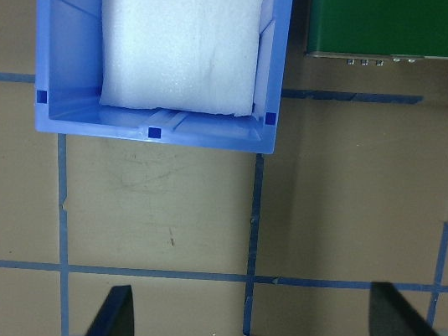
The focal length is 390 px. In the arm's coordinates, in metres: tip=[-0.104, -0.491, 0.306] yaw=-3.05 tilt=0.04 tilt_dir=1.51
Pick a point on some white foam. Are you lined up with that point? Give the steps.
White foam: pixel (181, 11)
Where the gripper would land: (231, 164)
Offset right in the picture ≈ -0.051 m
Offset up in the picture ≈ 0.169 m
Picture right, in the arm's axes = (cos(yaw), sin(yaw)) = (cos(-3.05), sin(-3.05)) = (-0.996, -0.091)
Picture up, in the arm's axes = (-sin(yaw), cos(yaw)) = (0.091, -0.996)
Move = offset right × picture right + offset up × picture up = -0.051 × (-0.996, -0.091) + 0.169 × (0.091, -0.996) = (0.066, -0.164) m
New position = tip + move = (-0.104, -0.491) + (0.066, -0.164) = (-0.038, -0.655) m
Distance to move = √(0.066² + (-0.164)²) = 0.177 m
Lined up (within 0.02 m)? 0.177 ≥ 0.02, so no
